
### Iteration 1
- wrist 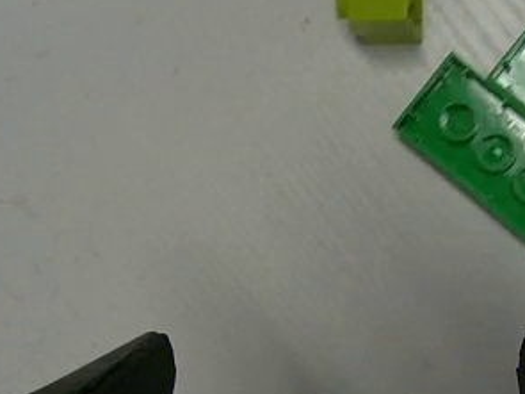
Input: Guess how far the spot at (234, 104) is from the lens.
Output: Depth: 26.6 cm.
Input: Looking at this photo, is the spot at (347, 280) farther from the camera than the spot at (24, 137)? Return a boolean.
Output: False
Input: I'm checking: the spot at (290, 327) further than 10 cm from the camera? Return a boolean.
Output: True

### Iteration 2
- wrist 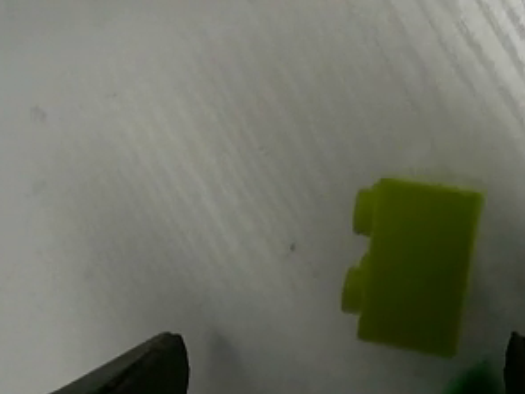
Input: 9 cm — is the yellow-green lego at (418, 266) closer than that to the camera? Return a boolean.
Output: False
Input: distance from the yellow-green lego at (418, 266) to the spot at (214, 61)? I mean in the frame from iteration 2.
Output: Close to 7.2 cm.
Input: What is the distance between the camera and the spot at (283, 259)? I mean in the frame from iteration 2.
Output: It's 16.8 cm away.
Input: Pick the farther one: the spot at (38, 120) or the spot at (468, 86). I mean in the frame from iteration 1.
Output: The spot at (38, 120) is further.
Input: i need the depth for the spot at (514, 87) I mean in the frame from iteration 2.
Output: Close to 14.8 cm.
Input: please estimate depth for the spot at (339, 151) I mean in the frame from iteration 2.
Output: Roughly 16.1 cm from the viewpoint.
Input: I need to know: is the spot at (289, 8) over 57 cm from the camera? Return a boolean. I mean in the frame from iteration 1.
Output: False
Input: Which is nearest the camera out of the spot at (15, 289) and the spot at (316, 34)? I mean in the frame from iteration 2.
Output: Looks like the spot at (316, 34).
